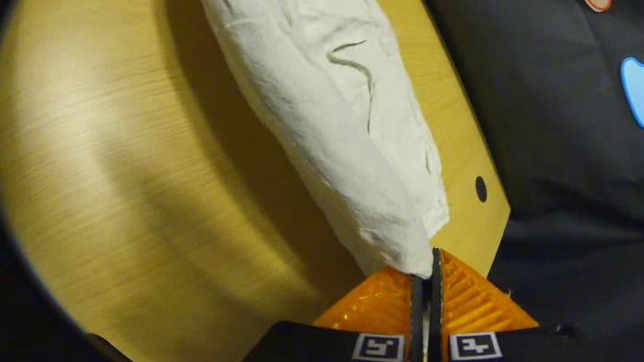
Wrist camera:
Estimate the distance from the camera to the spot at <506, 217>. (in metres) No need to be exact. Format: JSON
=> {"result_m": 0.59}
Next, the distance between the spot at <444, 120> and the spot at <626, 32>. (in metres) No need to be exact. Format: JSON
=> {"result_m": 0.43}
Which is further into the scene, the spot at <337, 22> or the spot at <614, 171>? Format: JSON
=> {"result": "spot at <614, 171>"}
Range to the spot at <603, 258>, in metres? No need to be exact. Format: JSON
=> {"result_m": 0.48}
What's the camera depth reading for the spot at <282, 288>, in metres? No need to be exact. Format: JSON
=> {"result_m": 0.20}
